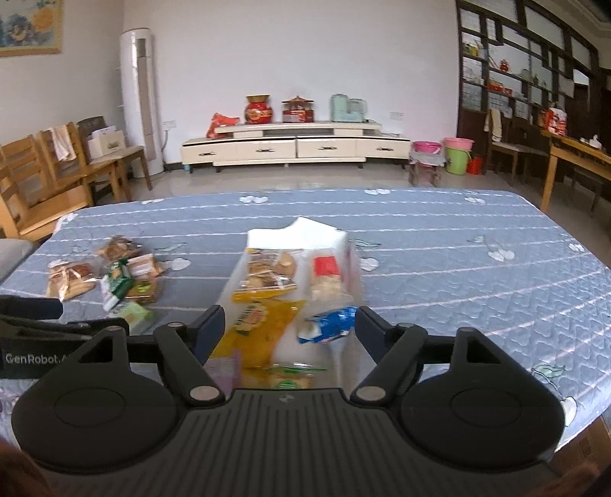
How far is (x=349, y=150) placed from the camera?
259.7 centimetres

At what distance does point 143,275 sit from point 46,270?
0.939 feet

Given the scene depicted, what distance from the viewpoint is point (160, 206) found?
668mm

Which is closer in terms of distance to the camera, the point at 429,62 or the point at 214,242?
the point at 214,242

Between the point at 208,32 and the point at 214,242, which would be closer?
the point at 214,242

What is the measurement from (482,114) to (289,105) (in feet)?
7.241

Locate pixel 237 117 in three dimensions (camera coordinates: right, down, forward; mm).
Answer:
(-525, -1264, 2660)

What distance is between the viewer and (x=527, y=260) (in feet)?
1.308

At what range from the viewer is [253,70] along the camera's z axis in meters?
2.432

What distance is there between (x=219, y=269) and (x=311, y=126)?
2.379m

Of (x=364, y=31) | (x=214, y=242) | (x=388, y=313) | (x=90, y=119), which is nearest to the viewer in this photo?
(x=388, y=313)

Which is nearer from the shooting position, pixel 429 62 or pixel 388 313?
pixel 388 313

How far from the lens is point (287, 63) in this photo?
7.857ft

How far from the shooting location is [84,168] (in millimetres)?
1714

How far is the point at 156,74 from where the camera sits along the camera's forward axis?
2403mm

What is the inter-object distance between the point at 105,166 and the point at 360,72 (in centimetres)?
245.5

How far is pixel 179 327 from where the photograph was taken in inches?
3.54

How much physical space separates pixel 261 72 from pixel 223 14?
80.2cm

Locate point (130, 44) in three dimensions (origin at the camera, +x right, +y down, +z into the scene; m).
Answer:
(-1.597, -1.988, 1.980)

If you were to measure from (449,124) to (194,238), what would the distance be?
313.1 cm

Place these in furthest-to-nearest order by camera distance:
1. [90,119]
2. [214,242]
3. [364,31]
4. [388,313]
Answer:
[364,31]
[90,119]
[214,242]
[388,313]

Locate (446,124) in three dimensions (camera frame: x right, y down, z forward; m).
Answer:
(1.735, -1.309, 2.595)

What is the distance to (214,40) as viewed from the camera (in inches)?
89.16
